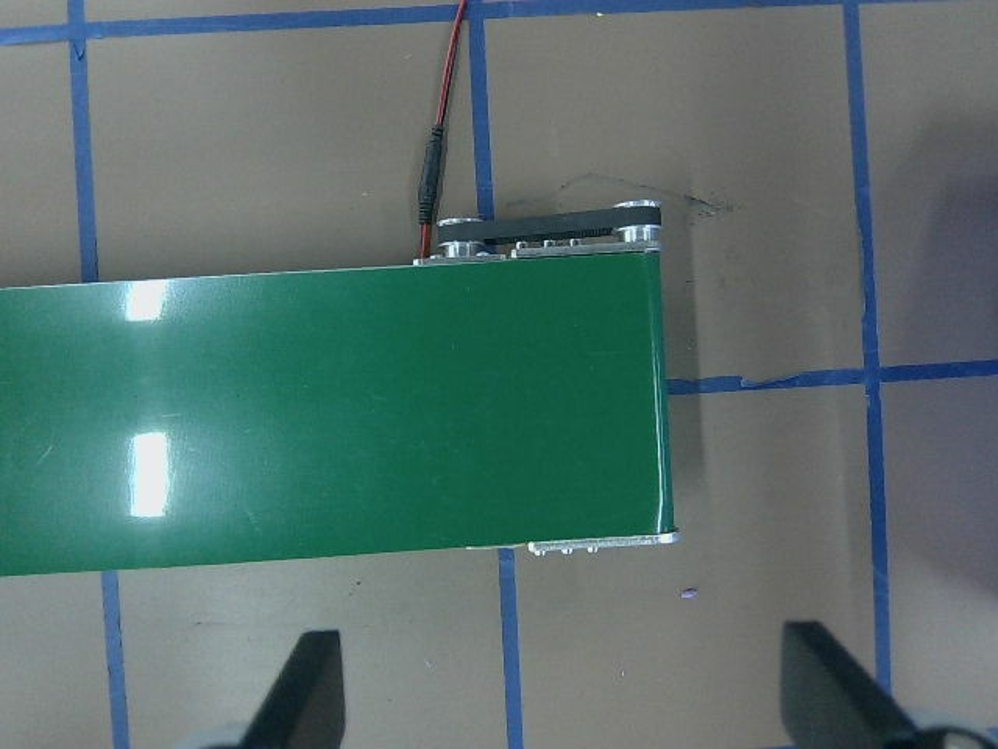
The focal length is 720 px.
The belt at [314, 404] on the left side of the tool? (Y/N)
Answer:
Y
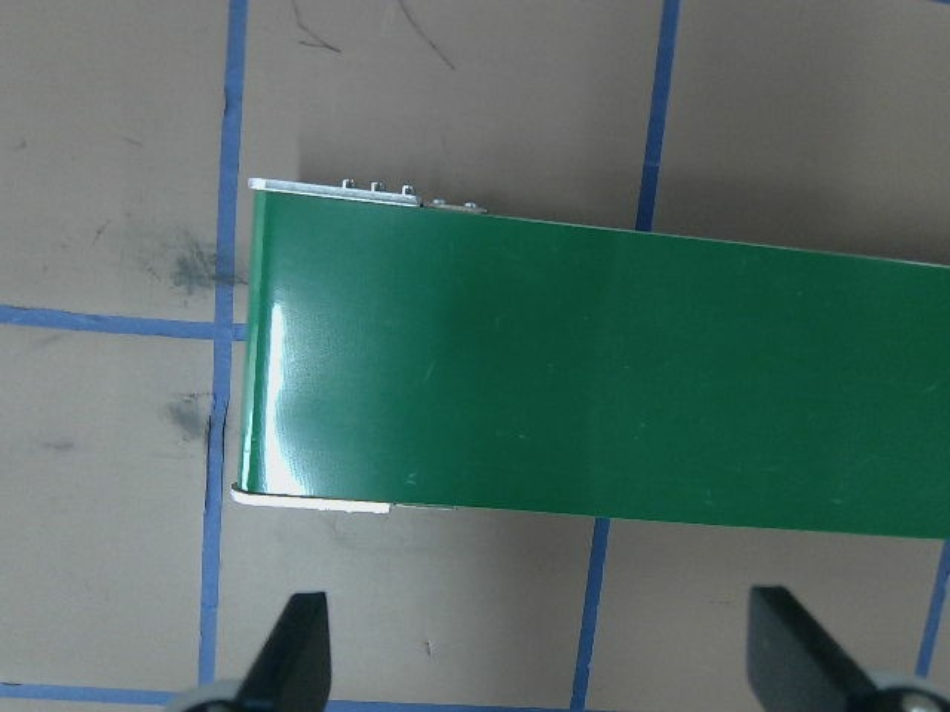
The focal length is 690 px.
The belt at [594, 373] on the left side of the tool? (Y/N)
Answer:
N
